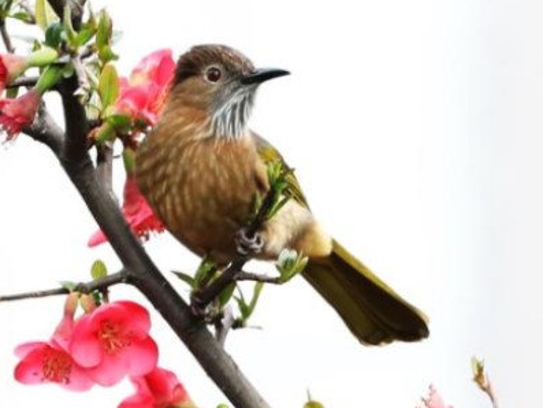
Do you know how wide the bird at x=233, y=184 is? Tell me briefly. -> To fit around the bird at x=233, y=184, the fingers should spread 0.076 m.
